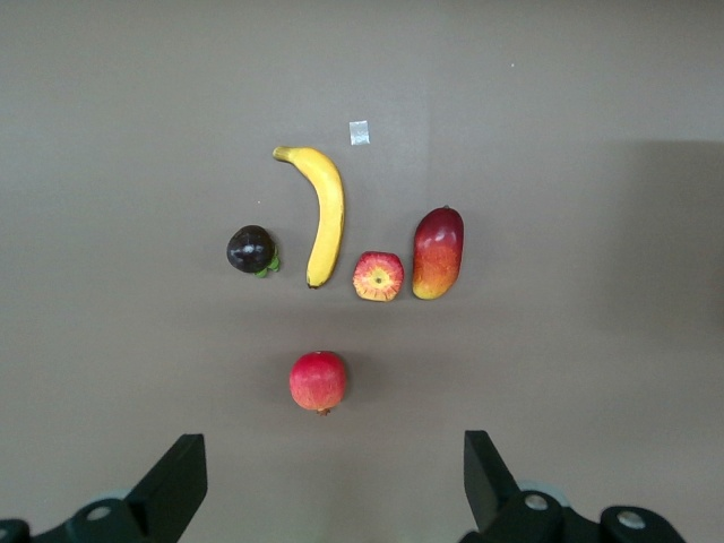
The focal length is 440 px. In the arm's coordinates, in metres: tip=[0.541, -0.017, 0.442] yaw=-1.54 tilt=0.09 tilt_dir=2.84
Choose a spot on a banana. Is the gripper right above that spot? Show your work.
Banana: pixel (312, 163)
Going straight down, the gripper lands at: (366, 272)
Offset right in the image ≈ -0.067 m
Offset up in the image ≈ 0.138 m
Image right, in the arm's axes = (cos(yaw), sin(yaw)) = (cos(-1.54), sin(-1.54)) = (0.031, -1.000)
Image up, in the arm's axes = (-sin(yaw), cos(yaw)) = (1.000, 0.031)
Move = offset right × image right + offset up × image up = -0.067 × (0.031, -1.000) + 0.138 × (1.000, 0.031) = (0.136, 0.071) m
New position = tip + move = (0.541, -0.017) + (0.136, 0.071) = (0.677, 0.054) m
Length of the move = √(0.136² + 0.071²) = 0.153 m
Lined up (within 0.02 m)? 0.153 ≥ 0.02, so no
